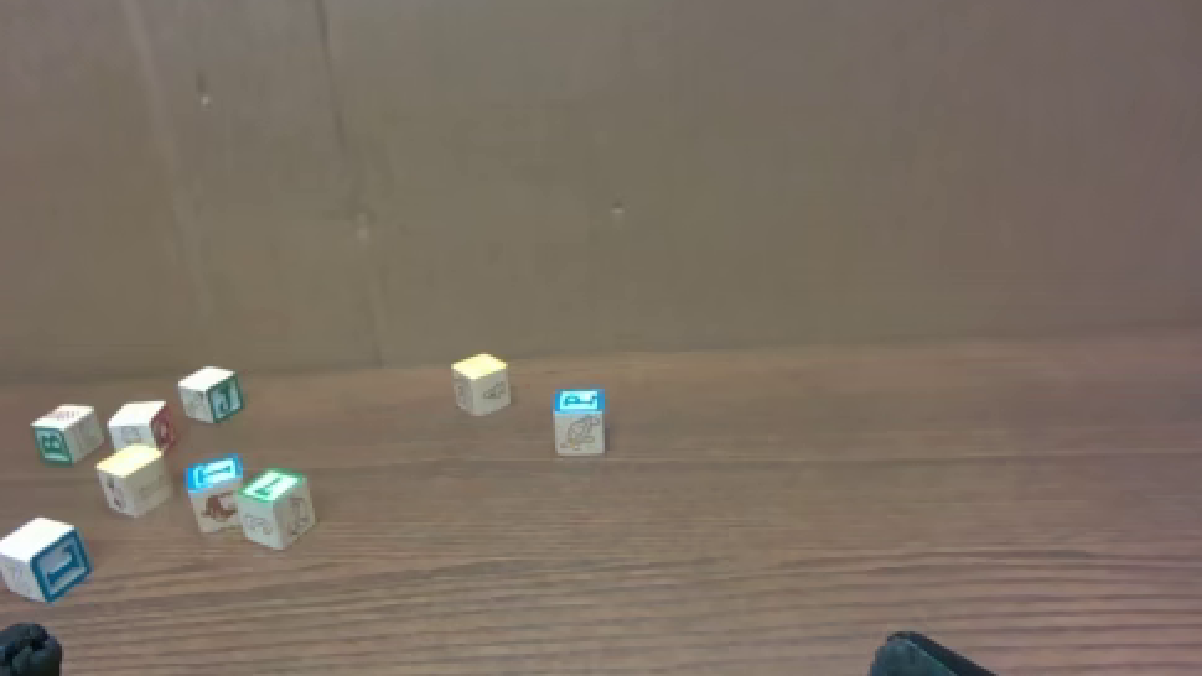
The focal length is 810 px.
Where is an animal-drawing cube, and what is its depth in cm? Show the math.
Pixel: (211, 476)
Edges: (214, 461), (214, 531)
Span in the image = 531 − 461 = 70 px
True span ≈ 3.9 cm
Distance from the camera = focal length × true span ÷ span in the image = 810 × 3.9 ÷ 70 = 45.1 cm
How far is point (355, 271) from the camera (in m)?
0.625
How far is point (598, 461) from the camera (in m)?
0.486
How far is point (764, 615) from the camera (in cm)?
35.6
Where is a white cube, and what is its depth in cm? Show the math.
Pixel: (40, 555)
Edges: (5, 582), (79, 538)
Span in the image = √((79 − 5)² + (582 − 538)²) = 86 px
True span ≈ 4.3 cm
Distance from the camera = focal length × true span ÷ span in the image = 810 × 4.3 ÷ 86 = 40.5 cm
